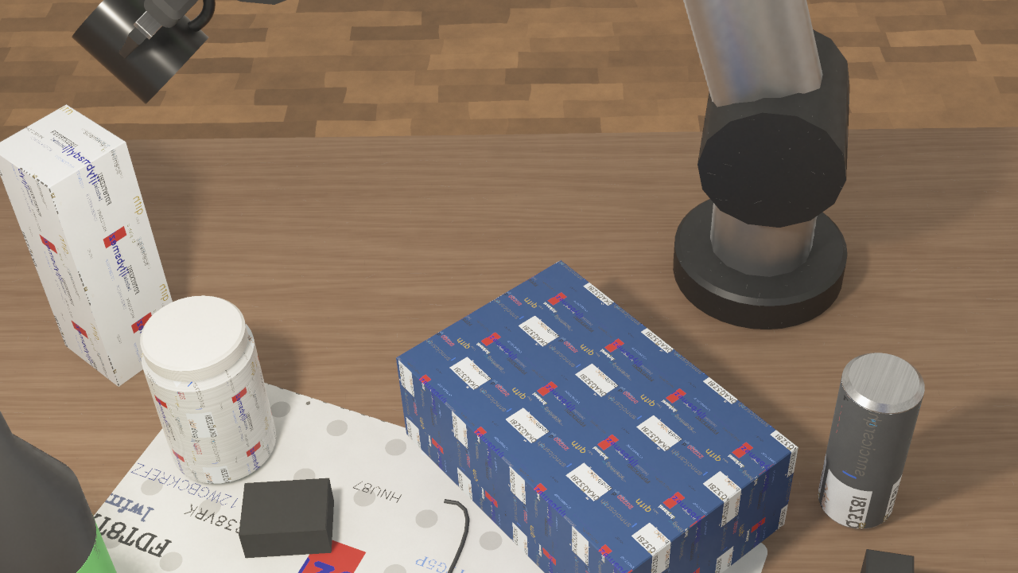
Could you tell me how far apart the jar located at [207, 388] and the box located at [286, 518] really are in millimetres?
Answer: approx 107 mm
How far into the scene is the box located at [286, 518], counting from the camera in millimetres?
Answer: Roughly 948 mm from the viewpoint.
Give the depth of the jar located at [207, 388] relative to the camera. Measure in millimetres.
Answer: Its depth is about 931 mm.
